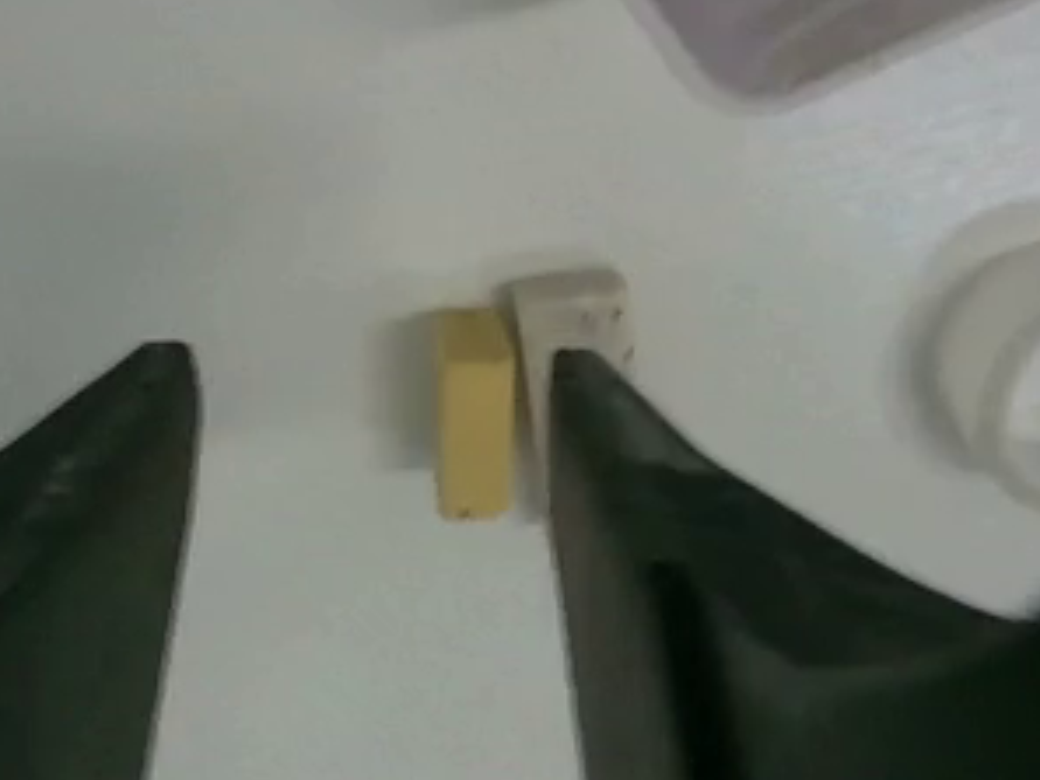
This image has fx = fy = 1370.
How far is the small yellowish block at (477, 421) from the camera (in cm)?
24.8
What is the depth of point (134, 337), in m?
0.254
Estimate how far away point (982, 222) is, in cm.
25.1
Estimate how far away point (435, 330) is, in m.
0.254
